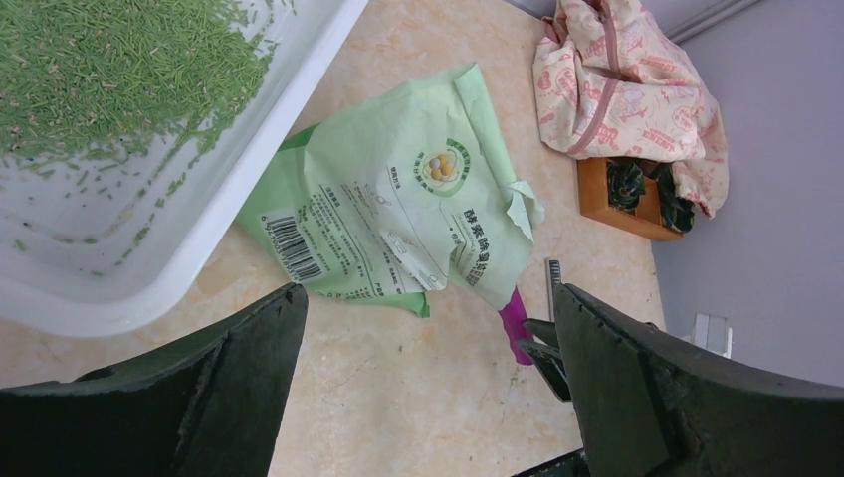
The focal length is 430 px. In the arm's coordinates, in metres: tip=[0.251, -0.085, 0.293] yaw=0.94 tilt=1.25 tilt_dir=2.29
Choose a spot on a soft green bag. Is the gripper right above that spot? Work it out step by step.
Soft green bag: pixel (391, 209)
Where the gripper would land: (247, 343)
Gap right in the image ≈ 0.068 m
Gap up in the image ≈ 0.098 m
Image right, in the arm's axes = (cos(yaw), sin(yaw)) = (cos(0.94), sin(0.94)) = (0.590, 0.808)
Image up, in the arm's axes = (-sin(yaw), cos(yaw)) = (-0.808, 0.590)
Move = gap right × image right + gap up × image up = 0.068 × (0.590, 0.808) + 0.098 × (-0.808, 0.590) = (-0.039, 0.113) m
Goal = tip + move = (0.251, -0.085) + (-0.039, 0.113) = (0.212, 0.028) m
Distance to move = √((-0.039)² + 0.113²) = 0.120 m
Lined up (within 0.02 m)? 0.120 ≥ 0.02, so no
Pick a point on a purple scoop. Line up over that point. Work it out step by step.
Purple scoop: pixel (514, 315)
Where the gripper would land: (247, 343)
Gap right in the image ≈ 0.244 m
Gap up in the image ≈ 0.034 m
Image right, in the arm's axes = (cos(yaw), sin(yaw)) = (cos(0.94), sin(0.94)) = (0.590, 0.808)
Image up, in the arm's axes = (-sin(yaw), cos(yaw)) = (-0.808, 0.590)
Move = gap right × image right + gap up × image up = 0.244 × (0.590, 0.808) + 0.034 × (-0.808, 0.590) = (0.116, 0.217) m
Goal = tip + move = (0.251, -0.085) + (0.116, 0.217) = (0.367, 0.132) m
Distance to move = √(0.116² + 0.217²) = 0.246 m
Lined up before the move (within 0.02 m)? 0.246 ≥ 0.02, so no
